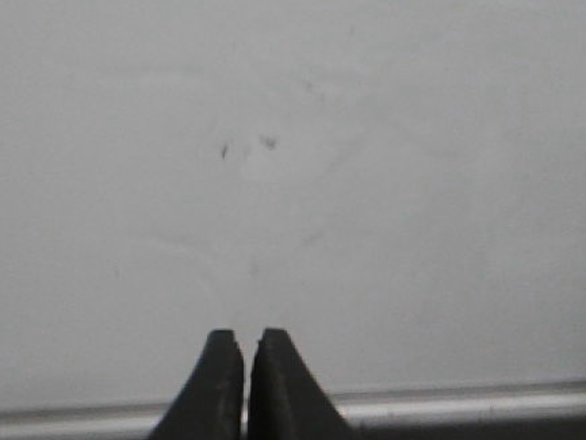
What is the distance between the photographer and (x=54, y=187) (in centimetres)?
25.1

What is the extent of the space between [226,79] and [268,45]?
0.79 inches

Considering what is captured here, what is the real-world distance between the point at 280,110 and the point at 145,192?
6.2 centimetres

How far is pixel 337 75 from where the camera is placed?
255 millimetres

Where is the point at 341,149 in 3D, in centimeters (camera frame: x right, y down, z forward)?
(1.9, -2.8, 26.5)

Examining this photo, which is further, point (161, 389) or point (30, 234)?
point (161, 389)

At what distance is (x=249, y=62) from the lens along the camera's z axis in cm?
24.8

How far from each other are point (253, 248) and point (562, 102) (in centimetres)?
13.6

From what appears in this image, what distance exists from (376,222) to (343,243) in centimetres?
1.6

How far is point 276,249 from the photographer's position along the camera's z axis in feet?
0.905

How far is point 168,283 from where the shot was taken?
273 mm

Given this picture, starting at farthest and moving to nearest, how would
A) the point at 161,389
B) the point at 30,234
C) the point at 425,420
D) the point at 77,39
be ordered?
the point at 425,420 → the point at 161,389 → the point at 30,234 → the point at 77,39

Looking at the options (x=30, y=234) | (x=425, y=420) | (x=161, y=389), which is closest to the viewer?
(x=30, y=234)

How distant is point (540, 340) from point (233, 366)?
0.816ft

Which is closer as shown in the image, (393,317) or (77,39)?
(77,39)

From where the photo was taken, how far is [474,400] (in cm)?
31.7

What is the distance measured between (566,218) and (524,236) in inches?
0.74

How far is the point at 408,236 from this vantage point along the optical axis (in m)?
0.284

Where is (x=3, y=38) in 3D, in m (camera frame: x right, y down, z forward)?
(-0.103, -0.065, 0.230)

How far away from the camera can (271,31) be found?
0.804 ft

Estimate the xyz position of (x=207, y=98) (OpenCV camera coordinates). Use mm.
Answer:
(-32, -46, 250)

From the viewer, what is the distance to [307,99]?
0.256m
